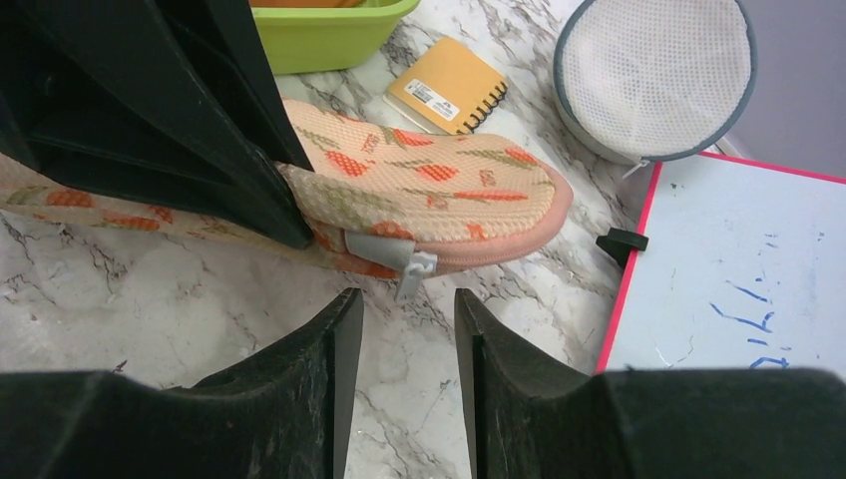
Operator: Tell me whether the tan spiral notebook sits left of the fingers. (Y/N)
Robot: N
Operator: What's the along-axis gap between the gripper tips and the tan spiral notebook?
Robot: around 10.9 in
